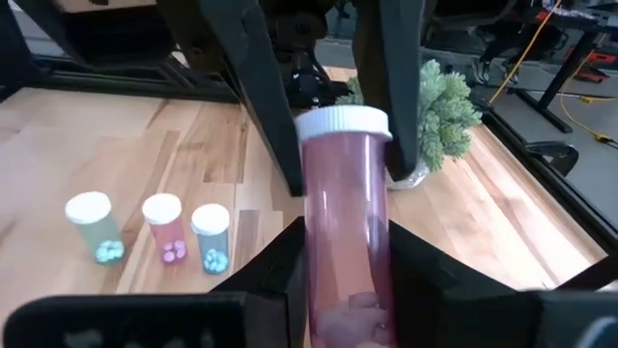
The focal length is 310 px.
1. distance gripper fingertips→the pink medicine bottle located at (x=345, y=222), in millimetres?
Around 26mm
